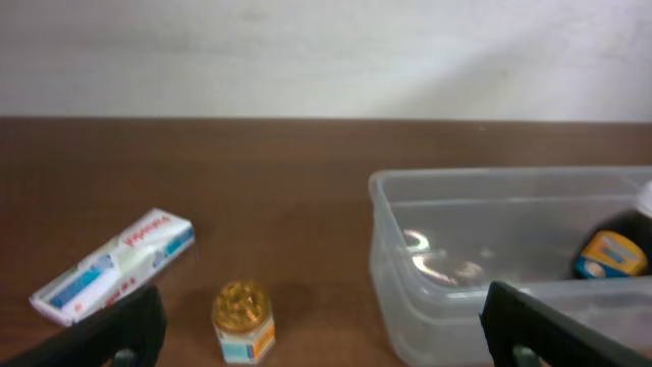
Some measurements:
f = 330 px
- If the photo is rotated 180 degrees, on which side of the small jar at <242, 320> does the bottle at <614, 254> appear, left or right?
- Left.
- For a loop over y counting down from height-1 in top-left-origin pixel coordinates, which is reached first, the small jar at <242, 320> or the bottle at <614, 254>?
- The small jar.
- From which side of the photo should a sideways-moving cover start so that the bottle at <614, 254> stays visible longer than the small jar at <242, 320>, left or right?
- Left.
